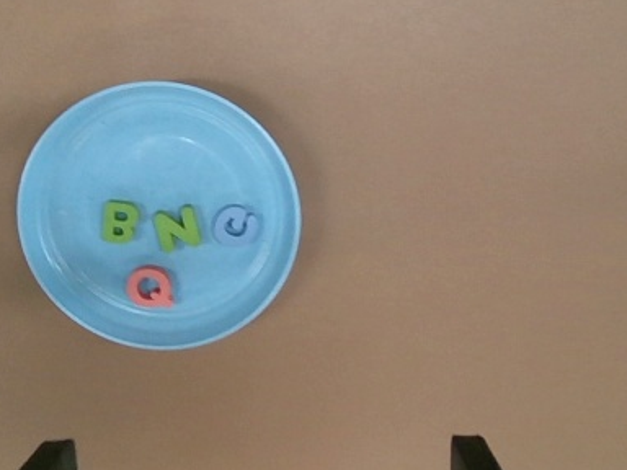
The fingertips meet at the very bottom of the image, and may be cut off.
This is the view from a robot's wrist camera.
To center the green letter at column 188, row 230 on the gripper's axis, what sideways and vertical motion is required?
7.2 centimetres left, 1.5 centimetres up
